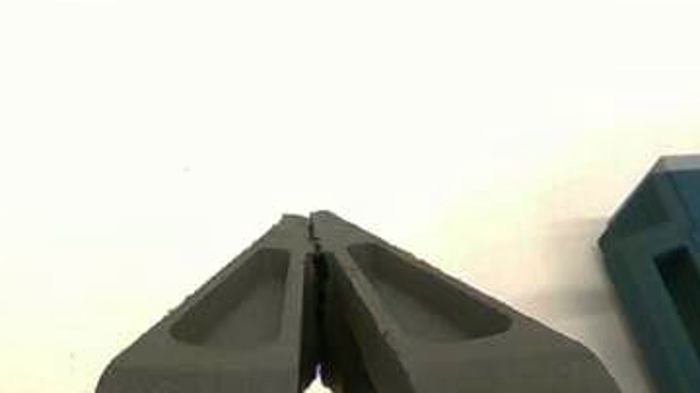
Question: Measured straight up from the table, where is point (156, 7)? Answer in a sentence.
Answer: It's 0.0cm up.

